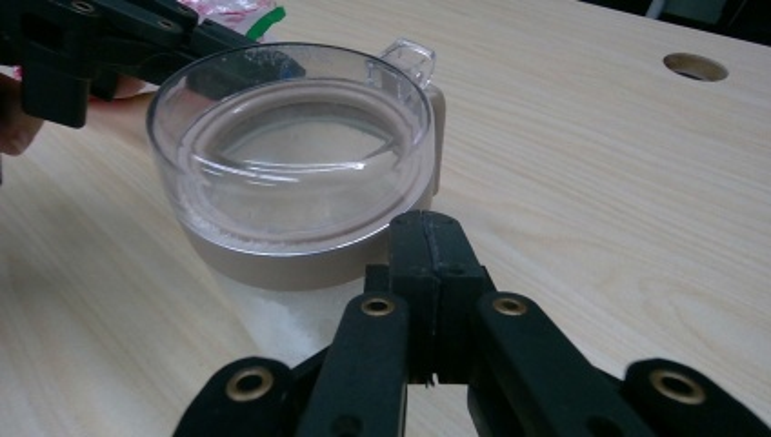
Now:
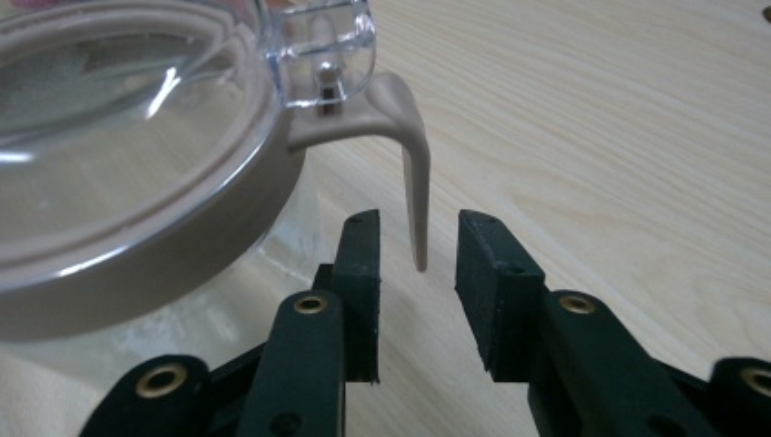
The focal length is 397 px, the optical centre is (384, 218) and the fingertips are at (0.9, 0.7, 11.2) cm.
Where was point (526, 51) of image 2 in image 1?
[486, 104]
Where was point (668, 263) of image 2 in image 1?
[618, 270]
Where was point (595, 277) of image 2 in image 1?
[565, 287]
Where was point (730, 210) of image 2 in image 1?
[657, 223]
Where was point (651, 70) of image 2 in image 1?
[587, 113]
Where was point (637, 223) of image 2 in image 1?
[591, 240]
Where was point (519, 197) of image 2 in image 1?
[497, 228]
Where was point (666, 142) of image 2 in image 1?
[605, 173]
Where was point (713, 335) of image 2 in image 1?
[656, 322]
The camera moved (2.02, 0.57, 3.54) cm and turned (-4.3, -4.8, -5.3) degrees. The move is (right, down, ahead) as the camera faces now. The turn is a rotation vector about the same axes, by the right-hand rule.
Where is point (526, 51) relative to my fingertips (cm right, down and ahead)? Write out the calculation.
Match in image 1: (486, 104)
Lens distortion: small
Corrected for the turn = (486, 104) rotated by (4.3, 4.8, 5.3) degrees = (537, 80)
Shift in y = 80 - 51 = 29 px
Pixels from centre = 80 - 218 = -138 px
Depth = (focal length · move down - pixels from centre · move ahead) / shift = (397 · 0.57 - (-138) · 3.54) / 29 = (226.29 - (-488.52)) / 29 = 714.81 / 29 = 24.6 cm
Right of the camera = (x - centre x) · depth / focal length = (526 - 384) · 24.6 / 397 = 8.8 cm
Down from the camera = (y - centre y) · depth / focal length = (51 - 218) · 24.6 / 397 = -10.3 cm
From the fingertips = (right, down, depth) - fingertips = (8.8, -10.3, 24.6) - (0.9, 0.7, 11.2) = (7.9, -11.0, 13.4) cm
Between the fingers? no
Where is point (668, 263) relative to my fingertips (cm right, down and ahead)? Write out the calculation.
Match in image 1: (618, 270)
Lens distortion: small
Corrected for the turn = (618, 270) rotated by (4.3, 4.8, 5.3) degrees = (658, 266)
Shift in x = 658 - 668 = -10 px
Pixels from centre = 658 - 384 = 274 px
Depth = (focal length · move right - pixels from centre · move ahead) / shift = (397 · 2.02 - 274 · 3.54) / (-10) = (801.94 - 969.96) / (-10) = -168.02 / (-10) = 16.8 cm
Right of the camera = (x - centre x) · depth / focal length = (668 - 384) · 16.8 / 397 = 12.0 cm
Down from the camera = (y - centre y) · depth / focal length = (263 - 218) · 16.8 / 397 = 1.9 cm
From the fingertips = (right, down, depth) - fingertips = (12.0, 1.9, 16.8) - (0.9, 0.7, 11.2) = (11.1, 1.2, 5.6) cm
Between the fingers? no
